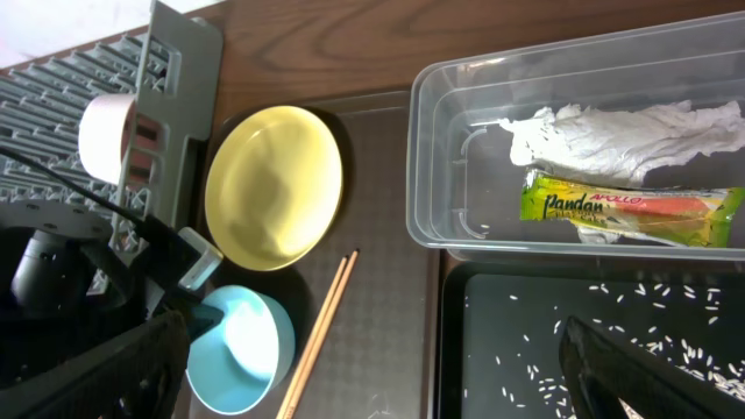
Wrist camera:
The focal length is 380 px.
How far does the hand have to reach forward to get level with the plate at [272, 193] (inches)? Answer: 13.0in.
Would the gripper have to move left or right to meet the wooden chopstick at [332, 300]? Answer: Left.
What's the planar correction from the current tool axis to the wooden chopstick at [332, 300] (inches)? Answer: 1.5in left; 6.7in down.
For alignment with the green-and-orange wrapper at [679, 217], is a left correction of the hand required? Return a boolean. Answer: False
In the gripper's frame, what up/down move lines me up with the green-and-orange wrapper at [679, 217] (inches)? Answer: 1.7in down.
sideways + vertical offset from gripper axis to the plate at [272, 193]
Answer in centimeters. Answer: 11.3cm left; 9.5cm down.
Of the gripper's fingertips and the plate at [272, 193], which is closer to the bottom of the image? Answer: The gripper's fingertips.
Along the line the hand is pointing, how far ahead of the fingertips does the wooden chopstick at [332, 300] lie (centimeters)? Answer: 23.4cm.
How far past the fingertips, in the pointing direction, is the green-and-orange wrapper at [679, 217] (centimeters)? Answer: 16.6cm.
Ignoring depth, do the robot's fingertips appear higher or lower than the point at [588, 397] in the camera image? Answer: Higher.
